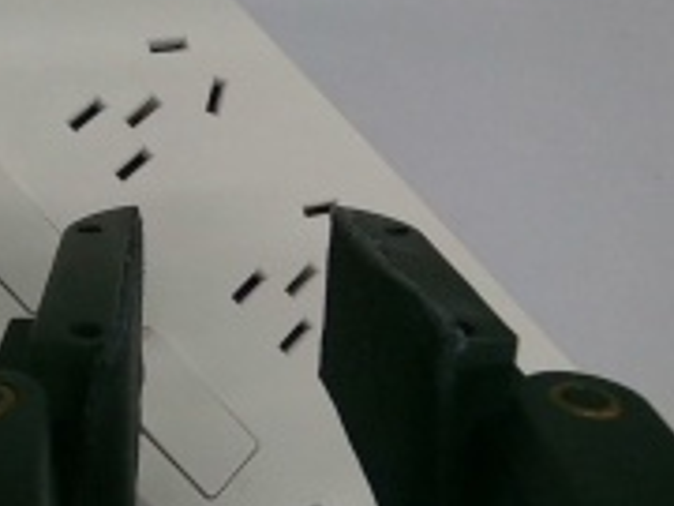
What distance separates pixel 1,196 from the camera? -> It's roughly 13.3 centimetres from the lens.
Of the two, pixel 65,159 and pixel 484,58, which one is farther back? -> Pixel 484,58, I'd say.
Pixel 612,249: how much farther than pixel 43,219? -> About 9.6 centimetres.
